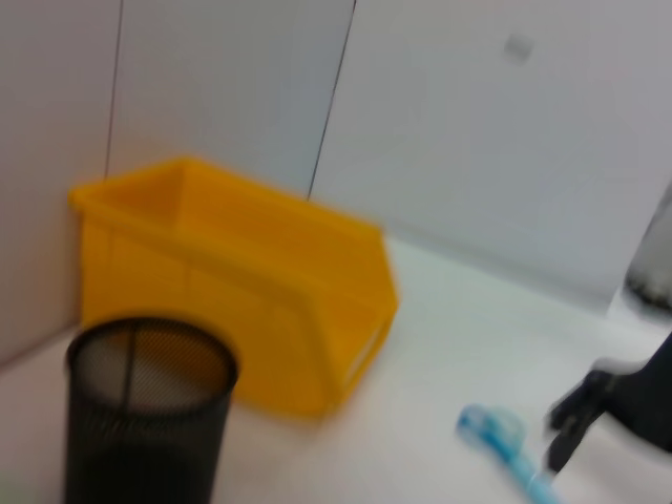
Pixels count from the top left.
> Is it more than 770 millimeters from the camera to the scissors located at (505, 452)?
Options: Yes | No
No
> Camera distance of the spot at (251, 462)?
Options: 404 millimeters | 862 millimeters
404 millimeters
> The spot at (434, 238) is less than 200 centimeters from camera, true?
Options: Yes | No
Yes
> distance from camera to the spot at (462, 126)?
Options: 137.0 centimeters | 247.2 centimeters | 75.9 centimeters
75.9 centimeters
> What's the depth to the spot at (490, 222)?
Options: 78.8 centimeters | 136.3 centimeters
78.8 centimeters
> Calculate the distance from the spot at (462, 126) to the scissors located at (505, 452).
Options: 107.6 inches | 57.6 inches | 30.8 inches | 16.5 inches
16.5 inches
